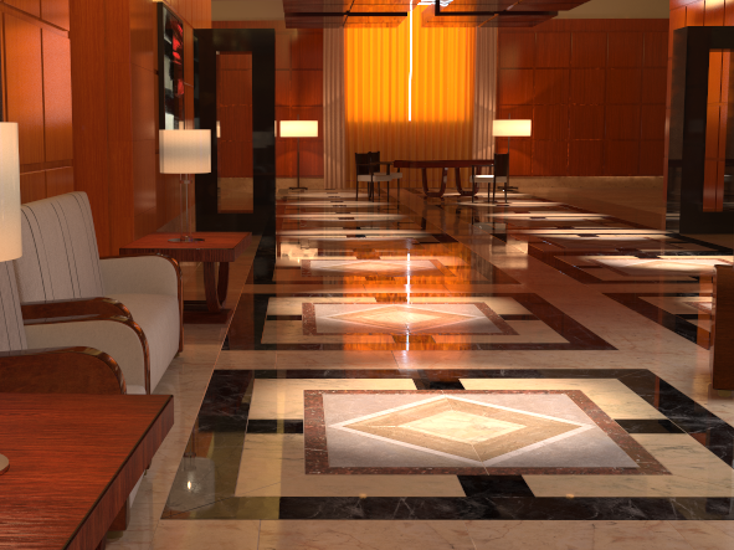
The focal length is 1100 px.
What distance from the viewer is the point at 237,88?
80.7 ft

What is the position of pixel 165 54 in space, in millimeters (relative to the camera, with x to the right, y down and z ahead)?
(-2102, -2310, 11368)

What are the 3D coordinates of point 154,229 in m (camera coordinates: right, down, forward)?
(-1.90, -0.41, 9.75)

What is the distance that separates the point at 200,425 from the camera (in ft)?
15.4

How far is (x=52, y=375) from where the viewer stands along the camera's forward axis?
323 centimetres

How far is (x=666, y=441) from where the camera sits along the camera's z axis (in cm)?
457

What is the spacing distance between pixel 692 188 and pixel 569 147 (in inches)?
459

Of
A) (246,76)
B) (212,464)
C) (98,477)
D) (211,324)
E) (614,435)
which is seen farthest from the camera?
(246,76)

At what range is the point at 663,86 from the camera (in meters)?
25.2

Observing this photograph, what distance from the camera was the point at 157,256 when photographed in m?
5.97

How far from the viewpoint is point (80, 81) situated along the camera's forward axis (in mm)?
8349

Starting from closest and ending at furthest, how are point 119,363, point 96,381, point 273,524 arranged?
1. point 96,381
2. point 273,524
3. point 119,363

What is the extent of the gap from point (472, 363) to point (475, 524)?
99.2 inches

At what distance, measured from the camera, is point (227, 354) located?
6207 mm

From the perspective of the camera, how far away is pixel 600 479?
405 cm

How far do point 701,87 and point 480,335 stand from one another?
7.91m

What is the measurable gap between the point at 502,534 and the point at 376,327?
12.2ft

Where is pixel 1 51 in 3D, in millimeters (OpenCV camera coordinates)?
(-1772, -1087, 5227)

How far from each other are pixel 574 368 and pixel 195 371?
6.60 feet

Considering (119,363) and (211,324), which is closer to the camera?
(119,363)

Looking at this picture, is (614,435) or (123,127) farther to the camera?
(123,127)

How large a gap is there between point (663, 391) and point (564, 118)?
66.6 feet

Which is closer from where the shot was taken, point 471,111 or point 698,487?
point 698,487
